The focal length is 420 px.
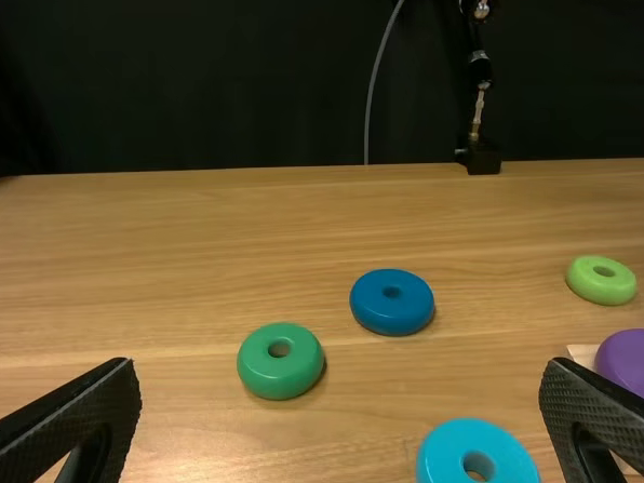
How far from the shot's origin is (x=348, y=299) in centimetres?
35.9

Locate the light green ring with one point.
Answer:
(584, 279)

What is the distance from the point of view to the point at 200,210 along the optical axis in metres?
0.50

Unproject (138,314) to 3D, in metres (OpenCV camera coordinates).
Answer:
(-0.149, 0.060, 0.347)

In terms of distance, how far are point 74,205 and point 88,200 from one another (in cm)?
1.7

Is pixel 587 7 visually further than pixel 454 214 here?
Yes

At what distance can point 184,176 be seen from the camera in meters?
0.59

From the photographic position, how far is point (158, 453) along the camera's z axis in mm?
244

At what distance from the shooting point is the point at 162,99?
625mm

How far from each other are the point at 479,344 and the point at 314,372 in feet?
0.42

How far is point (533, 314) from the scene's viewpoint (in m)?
0.34

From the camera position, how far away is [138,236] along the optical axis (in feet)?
1.49

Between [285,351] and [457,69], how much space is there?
531 mm

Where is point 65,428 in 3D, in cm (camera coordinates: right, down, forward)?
(-3.9, 2.8, 6.4)

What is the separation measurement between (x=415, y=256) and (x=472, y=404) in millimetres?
171

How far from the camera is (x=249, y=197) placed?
0.53 meters

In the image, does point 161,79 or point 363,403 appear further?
point 161,79

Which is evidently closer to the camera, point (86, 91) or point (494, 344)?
point (494, 344)
